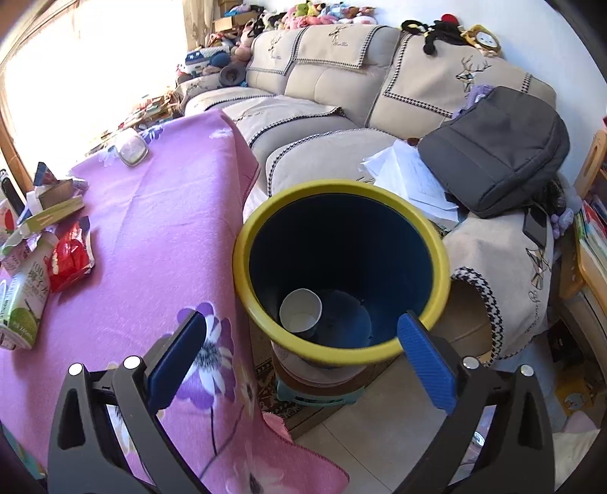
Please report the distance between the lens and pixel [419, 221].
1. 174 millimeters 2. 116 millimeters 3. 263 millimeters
3
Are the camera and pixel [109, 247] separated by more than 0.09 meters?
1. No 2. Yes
2
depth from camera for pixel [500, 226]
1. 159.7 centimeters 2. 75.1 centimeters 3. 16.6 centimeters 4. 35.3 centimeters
4
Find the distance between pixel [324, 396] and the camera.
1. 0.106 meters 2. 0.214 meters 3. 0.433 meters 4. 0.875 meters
3
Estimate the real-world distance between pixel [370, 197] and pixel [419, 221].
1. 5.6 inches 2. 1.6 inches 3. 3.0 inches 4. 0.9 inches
3
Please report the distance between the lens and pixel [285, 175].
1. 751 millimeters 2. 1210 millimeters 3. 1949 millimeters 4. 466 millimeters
1
